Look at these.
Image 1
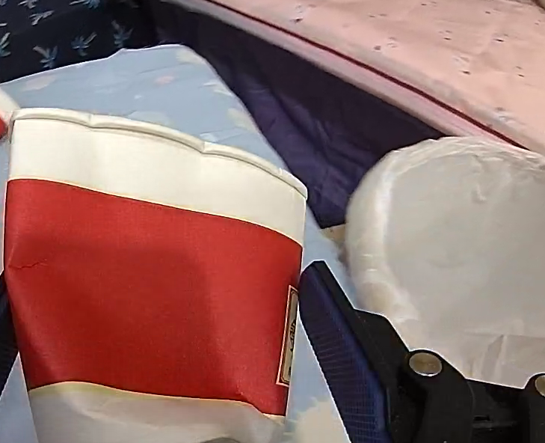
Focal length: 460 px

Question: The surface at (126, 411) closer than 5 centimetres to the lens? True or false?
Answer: false

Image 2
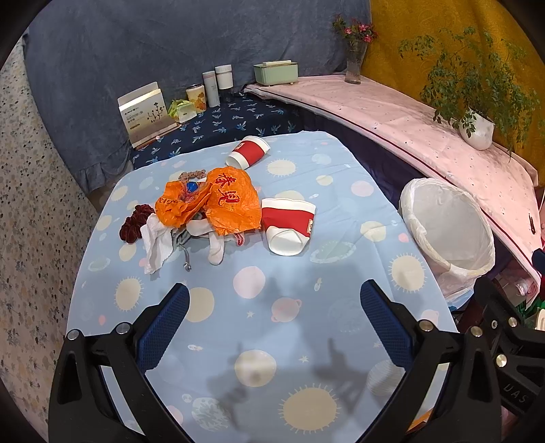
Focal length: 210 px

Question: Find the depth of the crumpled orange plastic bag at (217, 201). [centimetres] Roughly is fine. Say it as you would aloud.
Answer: thirty-one centimetres

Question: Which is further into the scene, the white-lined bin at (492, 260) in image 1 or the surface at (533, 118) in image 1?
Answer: the white-lined bin at (492, 260) in image 1

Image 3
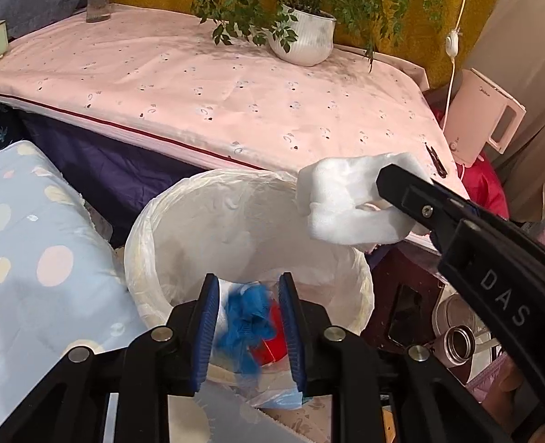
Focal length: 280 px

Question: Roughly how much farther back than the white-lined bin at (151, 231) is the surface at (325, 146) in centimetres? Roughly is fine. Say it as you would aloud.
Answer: thirteen centimetres

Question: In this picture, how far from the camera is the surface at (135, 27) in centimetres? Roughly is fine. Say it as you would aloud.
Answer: sixty-two centimetres

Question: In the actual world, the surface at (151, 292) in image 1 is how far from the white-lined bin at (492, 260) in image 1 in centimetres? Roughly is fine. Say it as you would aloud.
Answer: forty-four centimetres

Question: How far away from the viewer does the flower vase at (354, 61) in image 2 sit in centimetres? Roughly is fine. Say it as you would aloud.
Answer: eighty-six centimetres

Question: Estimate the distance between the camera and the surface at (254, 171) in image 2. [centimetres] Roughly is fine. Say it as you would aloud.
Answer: forty-five centimetres

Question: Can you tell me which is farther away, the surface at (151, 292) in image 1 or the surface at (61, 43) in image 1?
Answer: the surface at (61, 43) in image 1

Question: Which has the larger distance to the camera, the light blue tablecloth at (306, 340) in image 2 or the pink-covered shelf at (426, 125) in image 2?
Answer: the pink-covered shelf

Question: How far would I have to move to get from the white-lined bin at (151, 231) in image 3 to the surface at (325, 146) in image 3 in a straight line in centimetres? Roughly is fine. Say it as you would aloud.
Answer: twenty-six centimetres

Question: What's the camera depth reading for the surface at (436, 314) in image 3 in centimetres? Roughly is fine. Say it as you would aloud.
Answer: sixty centimetres

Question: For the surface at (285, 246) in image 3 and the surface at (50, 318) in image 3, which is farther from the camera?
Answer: the surface at (285, 246) in image 3

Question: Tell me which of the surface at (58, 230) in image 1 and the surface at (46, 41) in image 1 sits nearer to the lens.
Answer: the surface at (58, 230) in image 1

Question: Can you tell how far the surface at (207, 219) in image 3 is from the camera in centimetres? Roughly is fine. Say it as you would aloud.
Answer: thirty-seven centimetres

